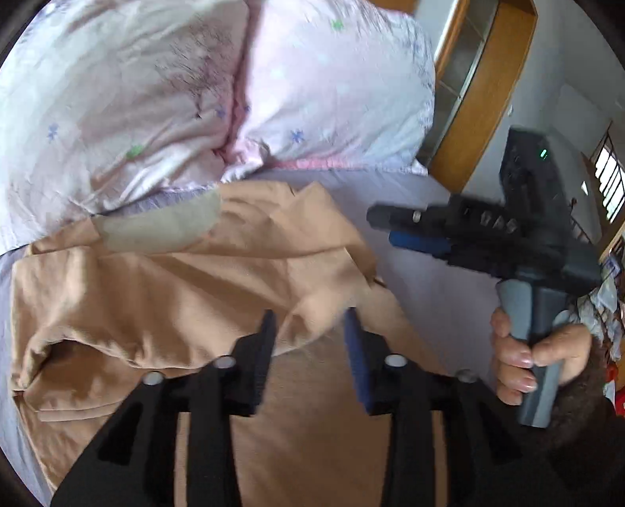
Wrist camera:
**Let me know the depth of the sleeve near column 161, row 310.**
0.165 m

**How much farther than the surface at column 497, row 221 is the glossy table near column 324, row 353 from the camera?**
glossy table not visible

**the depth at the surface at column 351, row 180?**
0.435 m

